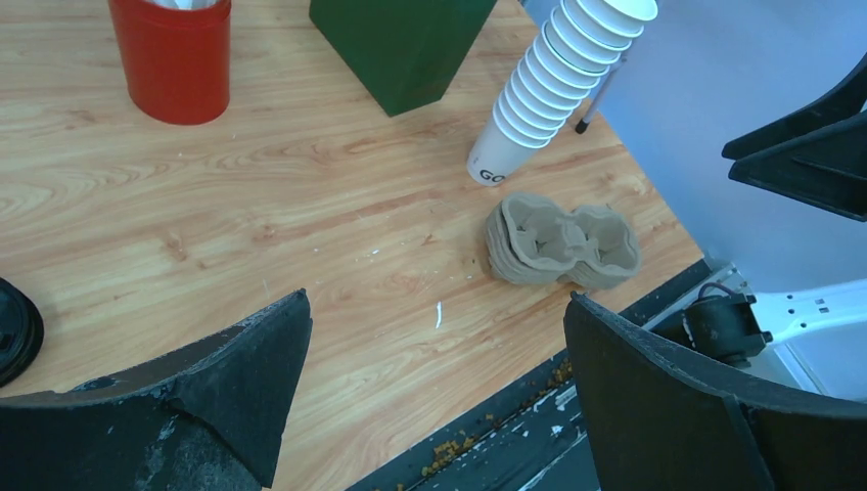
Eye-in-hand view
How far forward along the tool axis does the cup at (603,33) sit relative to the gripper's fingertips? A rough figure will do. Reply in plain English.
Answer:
About 356 mm.
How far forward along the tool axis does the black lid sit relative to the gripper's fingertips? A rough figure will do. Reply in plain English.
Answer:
About 76 mm.
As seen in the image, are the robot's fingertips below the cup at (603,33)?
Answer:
Yes.
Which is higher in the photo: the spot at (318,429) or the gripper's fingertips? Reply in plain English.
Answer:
In the photo, the gripper's fingertips appear higher than the spot at (318,429).
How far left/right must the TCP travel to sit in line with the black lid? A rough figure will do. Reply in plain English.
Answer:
For the black lid: 311 mm left.
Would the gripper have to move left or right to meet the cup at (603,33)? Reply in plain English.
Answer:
Right, I think.
